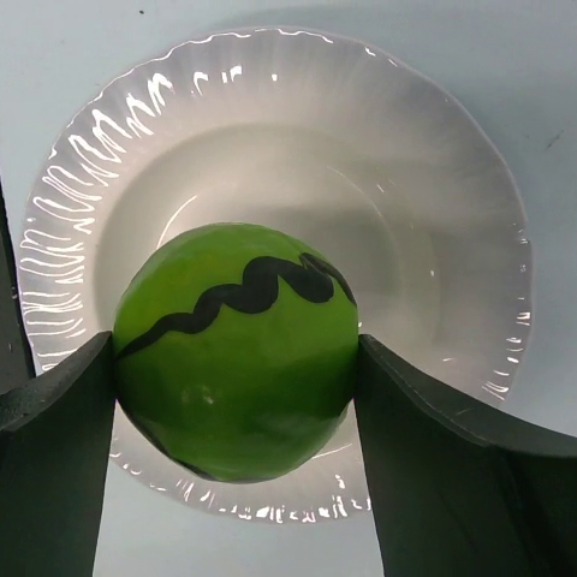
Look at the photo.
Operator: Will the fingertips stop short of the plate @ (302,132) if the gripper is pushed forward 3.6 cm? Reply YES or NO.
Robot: YES
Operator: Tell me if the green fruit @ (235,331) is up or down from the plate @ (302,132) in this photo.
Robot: down
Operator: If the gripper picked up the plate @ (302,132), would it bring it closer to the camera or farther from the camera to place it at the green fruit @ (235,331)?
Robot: closer
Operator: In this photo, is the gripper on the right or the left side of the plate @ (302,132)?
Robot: left
